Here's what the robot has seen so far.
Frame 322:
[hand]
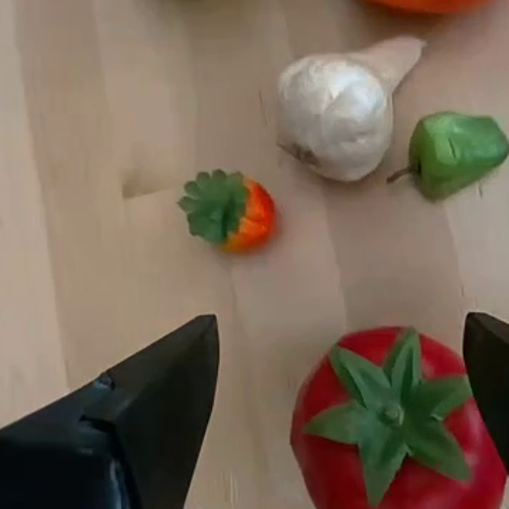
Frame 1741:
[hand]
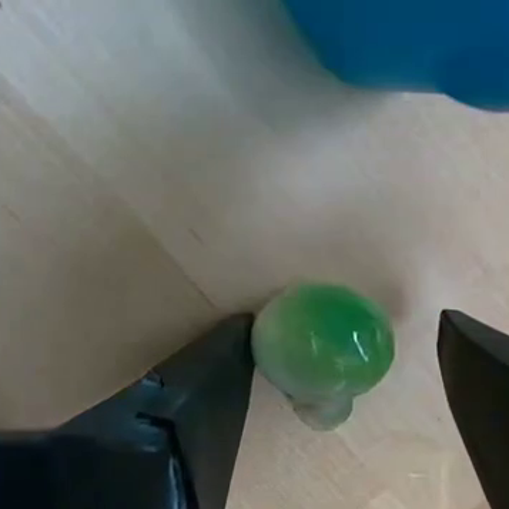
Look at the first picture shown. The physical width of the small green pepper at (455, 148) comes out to 3 cm.
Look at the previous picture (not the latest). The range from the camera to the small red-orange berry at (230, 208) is 18 cm.
